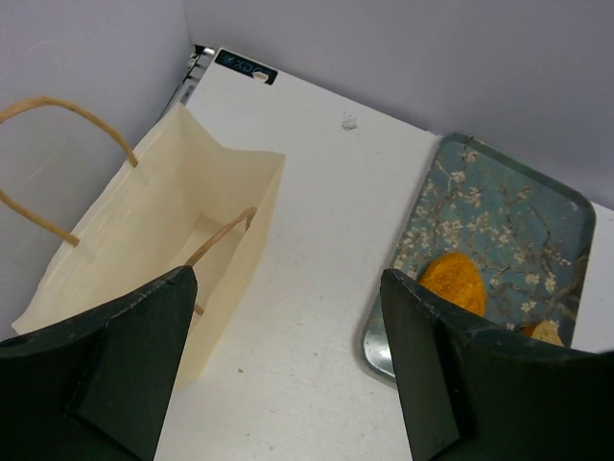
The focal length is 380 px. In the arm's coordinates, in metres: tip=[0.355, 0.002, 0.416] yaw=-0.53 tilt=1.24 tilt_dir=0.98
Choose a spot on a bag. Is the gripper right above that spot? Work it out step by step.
Bag: at (160, 213)
Where the gripper would land: (246, 345)
Error right in the picture: about -0.103 m
Error up in the picture: about 0.123 m
Picture right, in the arm's axes = (cos(yaw), sin(yaw)) = (cos(-0.53), sin(-0.53)) = (0.863, -0.506)
Picture up, in the arm's axes = (-sin(yaw), cos(yaw)) = (0.506, 0.863)
Move = error right * picture right + error up * picture up = -0.103 * (0.863, -0.506) + 0.123 * (0.506, 0.863) = (-0.027, 0.158) m
Goal = tip + move = (0.355, 0.002) + (-0.027, 0.158) = (0.328, 0.160) m
Distance to move = sqrt((-0.027)^2 + 0.158^2) = 0.160 m
Lined up (within 0.02 m)? 0.160 >= 0.02, so no
